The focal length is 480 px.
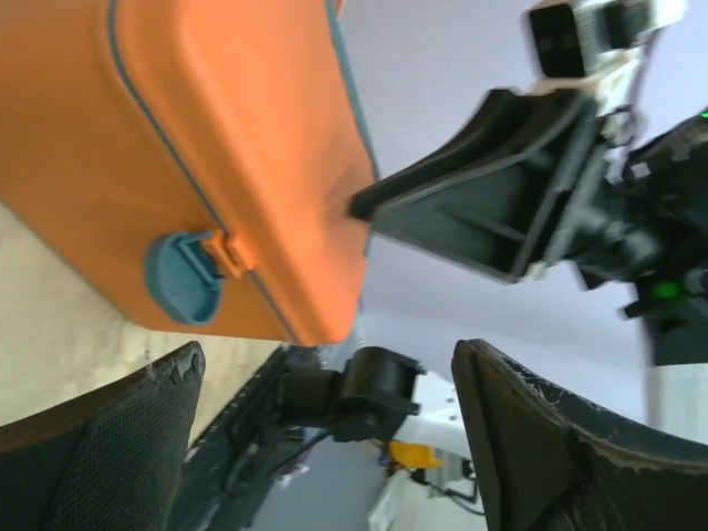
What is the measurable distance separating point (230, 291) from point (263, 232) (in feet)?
0.176

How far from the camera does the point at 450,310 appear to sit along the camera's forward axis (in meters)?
0.757

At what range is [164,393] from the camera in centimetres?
11.6

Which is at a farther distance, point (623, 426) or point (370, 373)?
point (370, 373)

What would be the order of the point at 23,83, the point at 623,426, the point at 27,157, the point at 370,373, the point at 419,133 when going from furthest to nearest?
the point at 419,133, the point at 370,373, the point at 27,157, the point at 23,83, the point at 623,426

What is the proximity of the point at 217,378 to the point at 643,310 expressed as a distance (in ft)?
1.129

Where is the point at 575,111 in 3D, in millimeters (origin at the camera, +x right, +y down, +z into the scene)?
(106, -74, 224)

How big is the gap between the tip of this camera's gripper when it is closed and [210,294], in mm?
109

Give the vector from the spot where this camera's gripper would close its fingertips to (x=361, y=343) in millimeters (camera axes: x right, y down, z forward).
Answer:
(17, 108, 669)

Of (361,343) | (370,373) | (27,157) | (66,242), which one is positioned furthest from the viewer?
(361,343)

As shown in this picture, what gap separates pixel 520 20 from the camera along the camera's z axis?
59.3cm

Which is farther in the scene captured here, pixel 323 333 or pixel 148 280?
pixel 323 333

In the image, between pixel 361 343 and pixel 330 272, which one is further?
pixel 361 343

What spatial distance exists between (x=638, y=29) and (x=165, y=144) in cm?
23.8

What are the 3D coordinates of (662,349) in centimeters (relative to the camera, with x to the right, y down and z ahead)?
(20.8, 5.6, 31.3)

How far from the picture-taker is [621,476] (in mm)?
64

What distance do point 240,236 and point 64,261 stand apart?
0.444 ft

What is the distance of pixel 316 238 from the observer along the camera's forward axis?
25.4cm

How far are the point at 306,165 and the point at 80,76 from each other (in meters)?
0.103

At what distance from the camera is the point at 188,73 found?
168mm

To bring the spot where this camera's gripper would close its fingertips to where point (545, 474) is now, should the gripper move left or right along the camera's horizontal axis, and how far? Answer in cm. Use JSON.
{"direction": "right", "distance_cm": 4.1}

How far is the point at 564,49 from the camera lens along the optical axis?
0.843 ft

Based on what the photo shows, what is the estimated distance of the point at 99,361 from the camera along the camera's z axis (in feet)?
1.005

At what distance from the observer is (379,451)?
89.6 centimetres

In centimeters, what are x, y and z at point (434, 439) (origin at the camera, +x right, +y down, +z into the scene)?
(7.8, 16.9, 45.7)

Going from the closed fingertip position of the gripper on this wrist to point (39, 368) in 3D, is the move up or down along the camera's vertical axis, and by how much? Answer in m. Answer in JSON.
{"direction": "down", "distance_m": 0.032}

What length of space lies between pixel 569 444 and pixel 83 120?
208 mm
